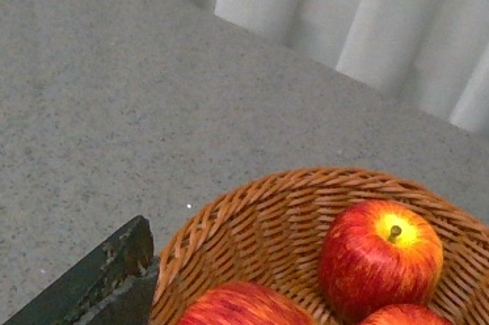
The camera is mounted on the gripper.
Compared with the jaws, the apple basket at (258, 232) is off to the left.
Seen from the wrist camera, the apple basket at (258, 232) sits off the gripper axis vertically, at 15.7 centimetres down.
